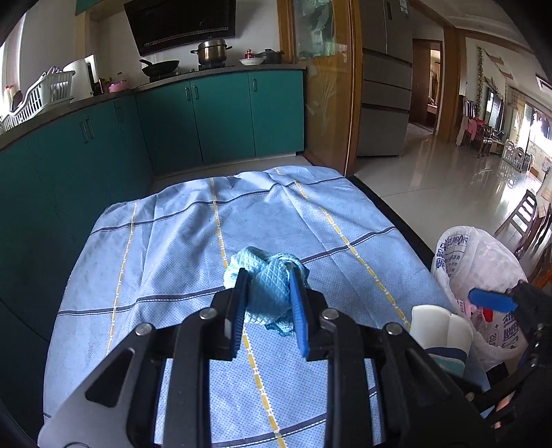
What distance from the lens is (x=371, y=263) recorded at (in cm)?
23.7

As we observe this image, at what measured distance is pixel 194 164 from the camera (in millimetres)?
1584

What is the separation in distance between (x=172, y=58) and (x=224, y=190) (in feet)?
6.257

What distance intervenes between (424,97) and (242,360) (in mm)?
5552

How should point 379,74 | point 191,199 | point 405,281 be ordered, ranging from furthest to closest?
point 379,74, point 191,199, point 405,281

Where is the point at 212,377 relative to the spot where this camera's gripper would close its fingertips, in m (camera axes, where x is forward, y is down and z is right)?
(0.015, 0.103, -0.048)

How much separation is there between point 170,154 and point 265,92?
86.8cm

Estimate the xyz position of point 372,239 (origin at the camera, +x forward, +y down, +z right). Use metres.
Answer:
(0.266, 0.024, 0.145)

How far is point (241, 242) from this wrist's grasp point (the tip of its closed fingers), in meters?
0.152

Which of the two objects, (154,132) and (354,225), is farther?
(154,132)

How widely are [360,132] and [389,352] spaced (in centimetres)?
184.2

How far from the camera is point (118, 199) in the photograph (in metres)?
0.905

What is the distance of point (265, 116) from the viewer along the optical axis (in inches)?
59.01

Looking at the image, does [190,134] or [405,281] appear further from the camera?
[190,134]

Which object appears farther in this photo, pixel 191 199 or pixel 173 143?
pixel 173 143

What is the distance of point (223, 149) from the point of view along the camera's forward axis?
158.0cm

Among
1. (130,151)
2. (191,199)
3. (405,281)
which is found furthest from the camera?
(130,151)

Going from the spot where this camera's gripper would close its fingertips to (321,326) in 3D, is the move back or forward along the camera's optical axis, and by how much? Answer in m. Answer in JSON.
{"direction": "back", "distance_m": 0.056}

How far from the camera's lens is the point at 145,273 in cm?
24.1

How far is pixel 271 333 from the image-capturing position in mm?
180

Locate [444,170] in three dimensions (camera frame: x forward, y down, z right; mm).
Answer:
(1645, -557, 1919)

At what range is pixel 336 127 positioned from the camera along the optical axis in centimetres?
119.3

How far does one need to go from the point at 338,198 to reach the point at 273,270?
0.848 ft

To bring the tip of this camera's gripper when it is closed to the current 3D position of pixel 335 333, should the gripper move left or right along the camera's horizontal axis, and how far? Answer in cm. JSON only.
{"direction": "right", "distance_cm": 2.5}

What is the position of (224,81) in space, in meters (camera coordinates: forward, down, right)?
(1.260, -1.006, -0.309)

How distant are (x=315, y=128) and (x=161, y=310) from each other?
5.198 ft

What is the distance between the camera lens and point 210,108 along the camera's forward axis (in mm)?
1358
